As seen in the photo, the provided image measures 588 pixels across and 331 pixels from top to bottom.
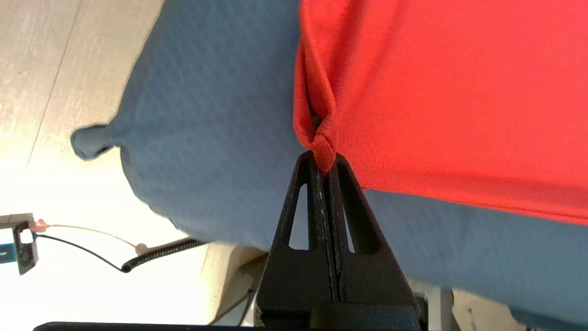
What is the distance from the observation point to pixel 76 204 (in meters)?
0.658

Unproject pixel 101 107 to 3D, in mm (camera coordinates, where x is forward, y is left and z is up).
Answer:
(661, 426, 137)

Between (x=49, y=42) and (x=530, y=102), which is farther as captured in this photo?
(x=49, y=42)

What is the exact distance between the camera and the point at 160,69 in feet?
0.549

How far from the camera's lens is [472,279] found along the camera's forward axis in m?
0.254

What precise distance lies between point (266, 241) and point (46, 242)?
682 mm

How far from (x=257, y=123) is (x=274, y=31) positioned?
0.162ft

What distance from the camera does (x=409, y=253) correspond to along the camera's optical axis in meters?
0.222

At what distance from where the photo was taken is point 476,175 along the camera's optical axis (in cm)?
19.2

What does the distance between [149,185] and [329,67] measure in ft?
0.439

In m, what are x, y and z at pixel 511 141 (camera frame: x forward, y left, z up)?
(0.189, -0.140, 0.018)

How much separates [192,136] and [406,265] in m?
0.184

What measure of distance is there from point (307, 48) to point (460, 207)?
0.492 ft

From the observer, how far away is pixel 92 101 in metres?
0.656

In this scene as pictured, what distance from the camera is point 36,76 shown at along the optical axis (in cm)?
62.3

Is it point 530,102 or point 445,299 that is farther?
point 445,299

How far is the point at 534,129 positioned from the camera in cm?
18.9

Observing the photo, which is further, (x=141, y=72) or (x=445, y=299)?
(x=445, y=299)

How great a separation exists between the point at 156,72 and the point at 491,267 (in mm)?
282

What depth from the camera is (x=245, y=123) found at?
0.166 m

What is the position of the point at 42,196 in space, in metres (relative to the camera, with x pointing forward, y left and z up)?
(0.641, 0.543, -0.060)
